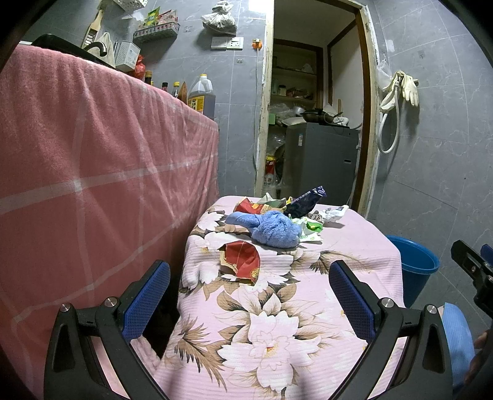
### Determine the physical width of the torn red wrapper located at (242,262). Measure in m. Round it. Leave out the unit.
0.06

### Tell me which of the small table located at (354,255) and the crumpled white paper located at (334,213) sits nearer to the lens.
small table

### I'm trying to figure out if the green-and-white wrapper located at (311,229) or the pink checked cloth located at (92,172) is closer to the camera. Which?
pink checked cloth

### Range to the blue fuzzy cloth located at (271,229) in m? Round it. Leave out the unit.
0.30

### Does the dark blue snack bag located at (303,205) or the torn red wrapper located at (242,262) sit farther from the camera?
dark blue snack bag

